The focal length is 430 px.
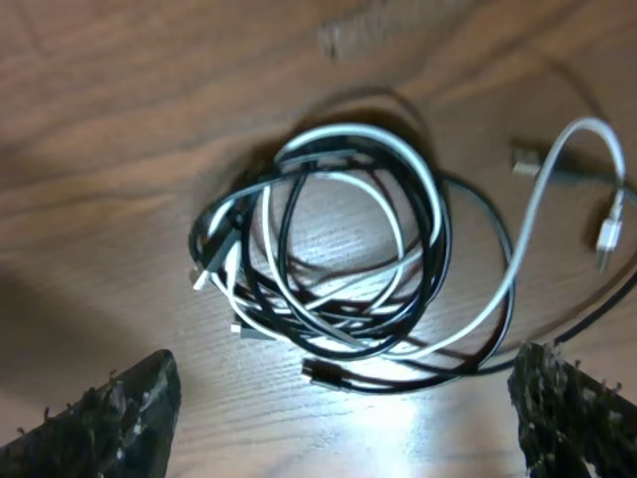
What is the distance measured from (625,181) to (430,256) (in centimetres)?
10.4

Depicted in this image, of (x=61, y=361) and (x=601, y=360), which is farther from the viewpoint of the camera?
(x=61, y=361)

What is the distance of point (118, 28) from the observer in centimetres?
20.3

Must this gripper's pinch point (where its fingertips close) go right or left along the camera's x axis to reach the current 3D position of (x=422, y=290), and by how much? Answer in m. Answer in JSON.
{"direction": "right", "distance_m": 0.052}

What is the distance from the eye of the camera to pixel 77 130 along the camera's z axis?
22.3 centimetres

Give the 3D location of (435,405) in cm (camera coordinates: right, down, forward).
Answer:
(7.4, 10.5, 26.9)

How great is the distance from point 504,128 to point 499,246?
6.2cm

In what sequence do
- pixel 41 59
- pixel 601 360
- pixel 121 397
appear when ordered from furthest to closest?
pixel 601 360, pixel 41 59, pixel 121 397

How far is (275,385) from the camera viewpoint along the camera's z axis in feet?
0.90

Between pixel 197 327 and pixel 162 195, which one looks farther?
pixel 197 327

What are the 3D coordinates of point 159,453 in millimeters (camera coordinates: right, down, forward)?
(-33, 45, 91)

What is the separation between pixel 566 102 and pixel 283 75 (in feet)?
0.44

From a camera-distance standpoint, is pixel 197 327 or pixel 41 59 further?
pixel 197 327

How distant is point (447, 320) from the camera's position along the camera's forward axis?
0.24 m

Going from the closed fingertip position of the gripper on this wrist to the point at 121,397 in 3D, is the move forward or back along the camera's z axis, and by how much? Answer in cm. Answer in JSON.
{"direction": "back", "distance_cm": 1.8}

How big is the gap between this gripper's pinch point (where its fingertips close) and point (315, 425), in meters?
0.21

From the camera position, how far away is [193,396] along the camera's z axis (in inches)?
11.09

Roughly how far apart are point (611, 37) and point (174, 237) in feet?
0.77

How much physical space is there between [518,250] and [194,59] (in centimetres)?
19.0

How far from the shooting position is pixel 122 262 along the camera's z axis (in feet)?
0.82

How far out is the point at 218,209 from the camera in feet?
0.72

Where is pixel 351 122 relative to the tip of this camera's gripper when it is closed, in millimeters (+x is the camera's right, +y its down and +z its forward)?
(11, -90, 110)

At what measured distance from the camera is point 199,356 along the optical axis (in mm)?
269

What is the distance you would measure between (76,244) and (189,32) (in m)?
0.13

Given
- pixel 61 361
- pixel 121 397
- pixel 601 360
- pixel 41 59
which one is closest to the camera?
pixel 121 397

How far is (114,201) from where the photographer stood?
9.26 inches

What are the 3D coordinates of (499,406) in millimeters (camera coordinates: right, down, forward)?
(114, 106, 266)
